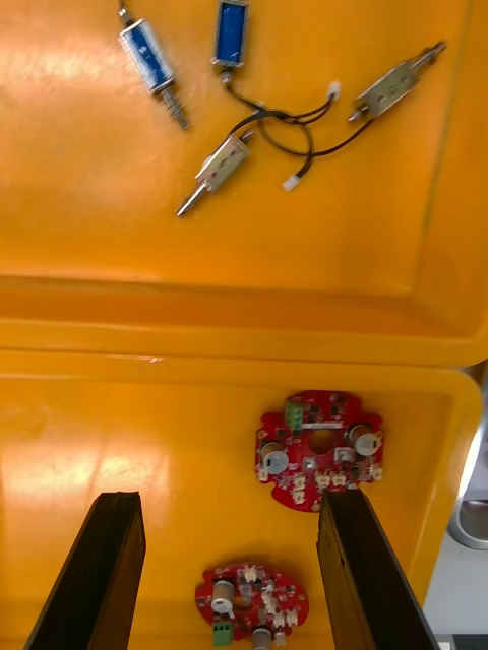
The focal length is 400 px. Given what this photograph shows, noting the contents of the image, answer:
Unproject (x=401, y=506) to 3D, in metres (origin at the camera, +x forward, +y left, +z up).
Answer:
(0.261, -0.110, -0.126)

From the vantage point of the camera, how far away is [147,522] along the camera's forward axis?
301mm

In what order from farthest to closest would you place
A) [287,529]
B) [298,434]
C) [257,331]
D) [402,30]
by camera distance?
[287,529], [298,434], [402,30], [257,331]

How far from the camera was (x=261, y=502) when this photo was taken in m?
0.30

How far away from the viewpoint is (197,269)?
24.7 centimetres

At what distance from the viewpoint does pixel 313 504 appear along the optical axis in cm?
28.4

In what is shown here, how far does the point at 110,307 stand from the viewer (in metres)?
0.21

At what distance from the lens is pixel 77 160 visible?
0.738ft

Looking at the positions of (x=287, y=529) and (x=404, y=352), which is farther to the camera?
(x=287, y=529)

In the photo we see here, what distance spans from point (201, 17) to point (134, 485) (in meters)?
0.30

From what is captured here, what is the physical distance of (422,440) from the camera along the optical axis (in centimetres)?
23.9

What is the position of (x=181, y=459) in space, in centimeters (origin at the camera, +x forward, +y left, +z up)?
(28.6, 3.8, -10.4)

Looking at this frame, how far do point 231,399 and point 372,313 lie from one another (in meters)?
0.11

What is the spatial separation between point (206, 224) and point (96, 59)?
0.342 feet

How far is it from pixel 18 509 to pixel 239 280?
0.773ft

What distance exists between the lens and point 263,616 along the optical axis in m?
0.32

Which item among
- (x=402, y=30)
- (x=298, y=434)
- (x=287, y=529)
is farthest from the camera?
(x=287, y=529)

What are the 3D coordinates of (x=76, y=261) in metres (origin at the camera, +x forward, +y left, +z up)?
(0.241, 0.095, 0.033)

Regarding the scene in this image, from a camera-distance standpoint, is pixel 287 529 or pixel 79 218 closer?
pixel 79 218

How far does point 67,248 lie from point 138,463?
0.515 ft

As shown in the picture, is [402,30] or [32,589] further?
[32,589]

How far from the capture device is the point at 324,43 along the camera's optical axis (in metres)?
0.21

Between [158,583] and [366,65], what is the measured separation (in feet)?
1.29
